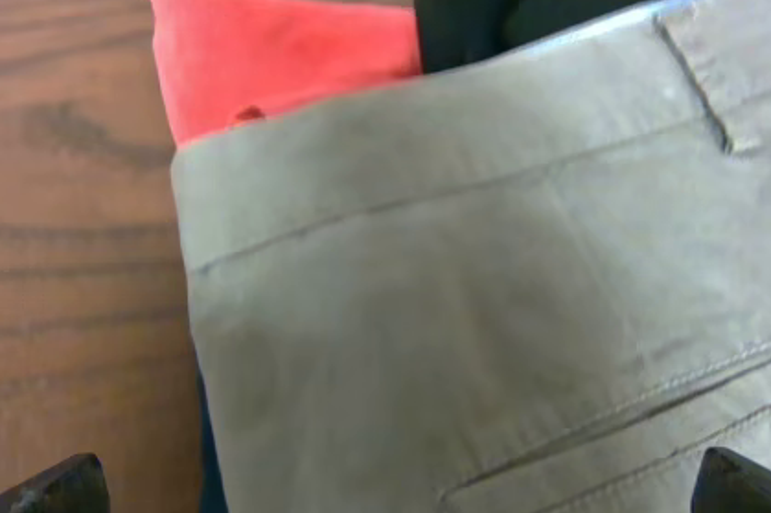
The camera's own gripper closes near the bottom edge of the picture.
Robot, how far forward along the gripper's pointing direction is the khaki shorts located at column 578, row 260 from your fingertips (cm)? about 7.4 centimeters
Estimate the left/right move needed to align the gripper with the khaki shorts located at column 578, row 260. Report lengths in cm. right 4.8 centimeters
